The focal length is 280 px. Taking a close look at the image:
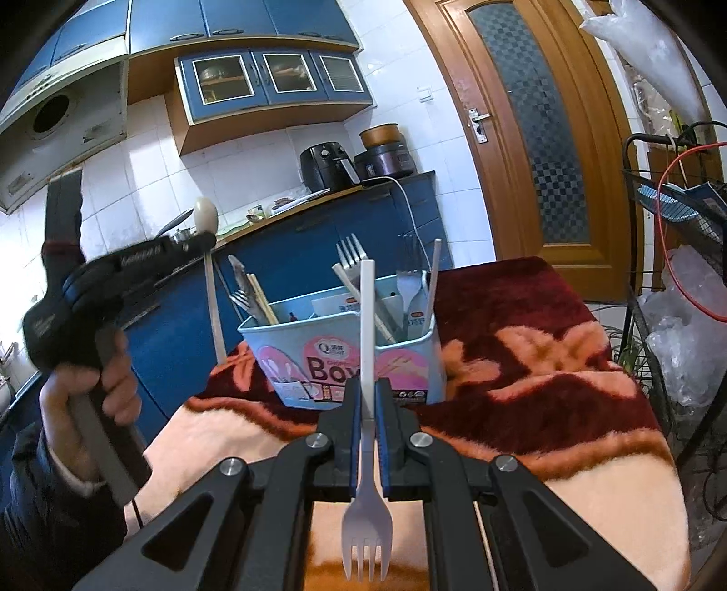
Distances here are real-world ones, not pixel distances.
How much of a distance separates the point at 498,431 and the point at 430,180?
1.53 meters

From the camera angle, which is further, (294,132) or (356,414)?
(294,132)

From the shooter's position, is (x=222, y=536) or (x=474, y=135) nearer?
(x=222, y=536)

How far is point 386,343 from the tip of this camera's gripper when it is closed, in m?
0.14

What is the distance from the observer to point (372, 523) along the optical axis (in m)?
0.09

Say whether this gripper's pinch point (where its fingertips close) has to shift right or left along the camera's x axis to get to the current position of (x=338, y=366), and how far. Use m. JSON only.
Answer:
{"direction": "left", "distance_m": 0.023}

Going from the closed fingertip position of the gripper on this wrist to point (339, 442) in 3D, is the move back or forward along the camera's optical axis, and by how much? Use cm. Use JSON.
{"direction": "back", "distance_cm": 4.8}

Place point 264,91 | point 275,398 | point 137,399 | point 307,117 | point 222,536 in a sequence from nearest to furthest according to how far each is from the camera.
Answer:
point 222,536 < point 137,399 < point 275,398 < point 264,91 < point 307,117

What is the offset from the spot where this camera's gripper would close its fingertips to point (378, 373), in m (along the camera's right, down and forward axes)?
(0.011, 0.013, 0.104)

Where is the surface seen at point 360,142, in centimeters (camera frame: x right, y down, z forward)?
(-2.7, -113.6, 157.1)

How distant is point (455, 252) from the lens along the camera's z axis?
62.78 inches

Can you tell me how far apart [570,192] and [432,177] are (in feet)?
2.54

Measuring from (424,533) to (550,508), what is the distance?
12.6 cm

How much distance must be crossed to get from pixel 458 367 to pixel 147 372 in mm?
789

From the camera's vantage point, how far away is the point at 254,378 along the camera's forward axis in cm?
38.6

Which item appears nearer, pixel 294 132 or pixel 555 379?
pixel 555 379

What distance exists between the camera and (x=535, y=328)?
0.27 metres

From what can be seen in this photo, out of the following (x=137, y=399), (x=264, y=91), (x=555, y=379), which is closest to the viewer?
(x=137, y=399)

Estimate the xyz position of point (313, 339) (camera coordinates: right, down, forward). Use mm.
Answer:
(-43, 20, 234)

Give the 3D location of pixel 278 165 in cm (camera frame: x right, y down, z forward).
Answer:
(-46.6, -81.4, 130.5)

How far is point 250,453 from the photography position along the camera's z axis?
243mm

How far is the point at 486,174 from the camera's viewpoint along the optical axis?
112.4 cm

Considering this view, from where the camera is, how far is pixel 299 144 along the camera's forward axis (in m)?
1.37

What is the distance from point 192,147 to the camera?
3.073 ft

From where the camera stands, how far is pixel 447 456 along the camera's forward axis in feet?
0.23

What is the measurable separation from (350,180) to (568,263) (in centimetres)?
113.1

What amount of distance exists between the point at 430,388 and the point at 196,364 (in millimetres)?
735
